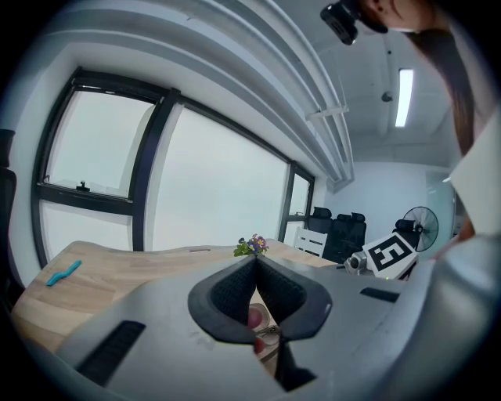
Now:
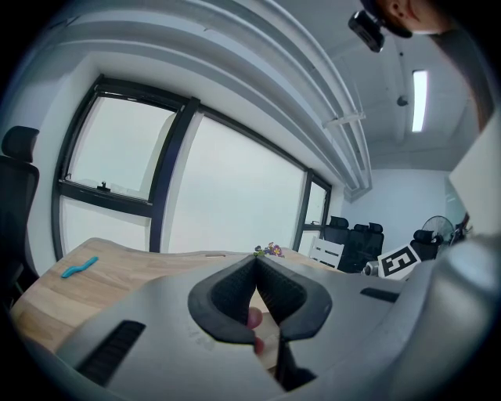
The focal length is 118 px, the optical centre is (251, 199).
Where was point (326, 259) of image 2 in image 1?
[311, 248]
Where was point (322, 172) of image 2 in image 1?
[305, 164]
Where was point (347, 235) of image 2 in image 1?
[330, 224]
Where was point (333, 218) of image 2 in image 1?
[316, 208]
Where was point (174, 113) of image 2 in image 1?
[153, 106]
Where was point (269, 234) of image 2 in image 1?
[252, 226]
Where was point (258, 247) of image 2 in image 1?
[242, 240]
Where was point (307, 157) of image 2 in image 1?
[290, 149]
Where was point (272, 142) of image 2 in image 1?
[254, 134]
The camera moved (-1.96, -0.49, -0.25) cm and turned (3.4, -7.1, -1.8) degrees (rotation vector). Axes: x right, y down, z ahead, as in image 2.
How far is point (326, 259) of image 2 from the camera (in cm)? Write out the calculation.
Same point in image 1: (311, 248)
Lens distortion: too large to triangulate
Estimated depth ≈ 106.0 cm
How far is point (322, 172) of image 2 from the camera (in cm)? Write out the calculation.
Same point in image 1: (305, 164)
Lens distortion: too large to triangulate
Estimated depth ≈ 165.3 cm
